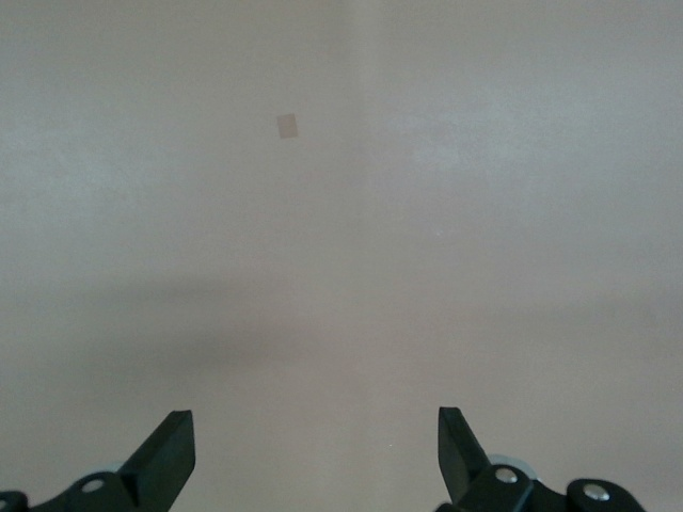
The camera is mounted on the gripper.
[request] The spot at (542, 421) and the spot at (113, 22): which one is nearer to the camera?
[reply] the spot at (113, 22)
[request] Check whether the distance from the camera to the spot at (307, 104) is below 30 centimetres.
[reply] no
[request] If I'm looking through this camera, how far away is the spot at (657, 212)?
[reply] about 56.6 centimetres
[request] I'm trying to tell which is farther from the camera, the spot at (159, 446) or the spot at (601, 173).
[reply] the spot at (601, 173)
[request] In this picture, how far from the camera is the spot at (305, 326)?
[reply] about 57.7 centimetres
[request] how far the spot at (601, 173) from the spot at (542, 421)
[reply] about 36.6 centimetres
